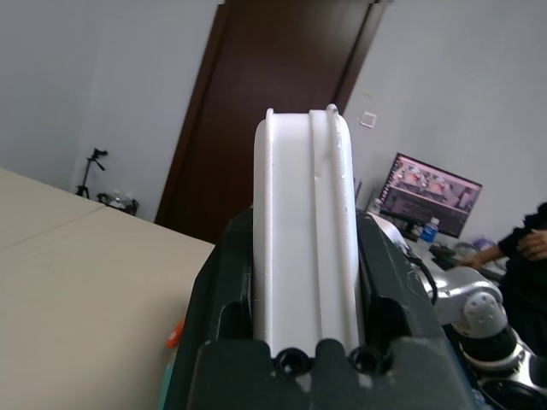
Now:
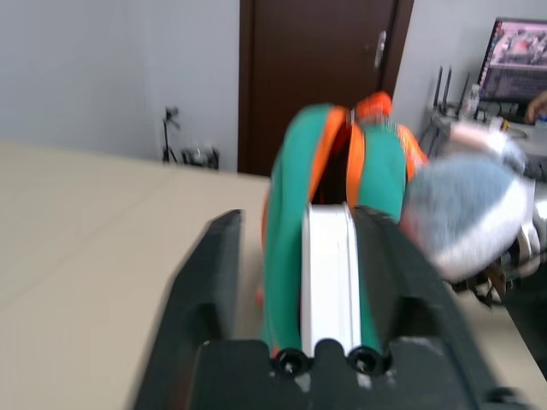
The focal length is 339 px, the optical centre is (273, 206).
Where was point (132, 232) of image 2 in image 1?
[46, 257]
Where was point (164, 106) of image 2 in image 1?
[93, 145]
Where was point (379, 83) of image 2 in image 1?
hidden
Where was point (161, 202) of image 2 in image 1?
[83, 234]
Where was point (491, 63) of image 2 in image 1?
[390, 185]
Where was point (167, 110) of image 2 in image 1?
[96, 150]
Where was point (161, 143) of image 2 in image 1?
[78, 181]
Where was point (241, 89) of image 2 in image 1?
[177, 151]
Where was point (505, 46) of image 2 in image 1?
[400, 176]
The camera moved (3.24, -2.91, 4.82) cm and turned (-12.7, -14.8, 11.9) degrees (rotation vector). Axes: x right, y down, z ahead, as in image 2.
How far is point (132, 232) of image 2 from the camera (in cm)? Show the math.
In image 1: (46, 257)
Lens distortion: small
Without the rotation = (46, 257) rotated by (12.7, 14.8, -11.9) degrees = (164, 211)
Disparity in x = 164 - 132 = 32 px
Pixels from centre = 164 - 273 = -109 px
Depth = (focal length * move right - pixels from centre * move ahead) / disparity = (339 * 3.24 - (-109) * 4.82) / 32 = (1098.36 - (-525.38)) / 32 = 1623.74 / 32 = 50.7 cm
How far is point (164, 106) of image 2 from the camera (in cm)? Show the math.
In image 1: (93, 145)
Lens distortion: small
Without the rotation = (93, 145) rotated by (12.7, 14.8, -11.9) degrees = (172, 103)
Disparity in x = 172 - 164 = 8 px, too small to triangulate
Estimated depth ~ 226.6 cm
